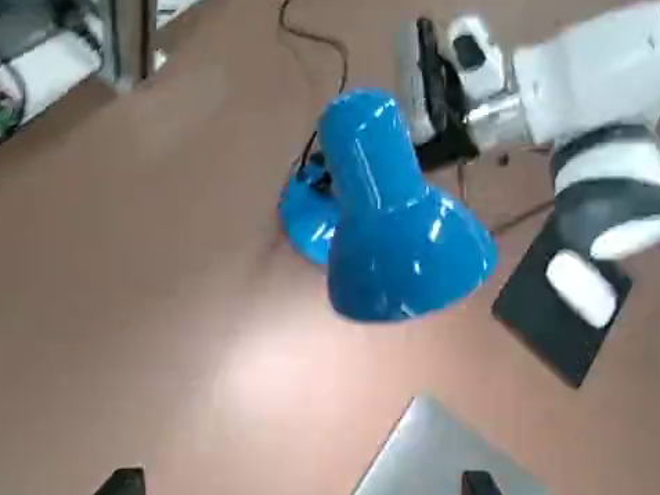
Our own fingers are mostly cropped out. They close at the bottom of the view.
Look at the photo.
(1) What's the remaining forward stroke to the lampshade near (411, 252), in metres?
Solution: Looks like 0.155 m.
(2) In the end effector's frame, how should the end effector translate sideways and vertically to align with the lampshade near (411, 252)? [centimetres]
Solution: Go 4.8 cm to the right and 6.1 cm up.
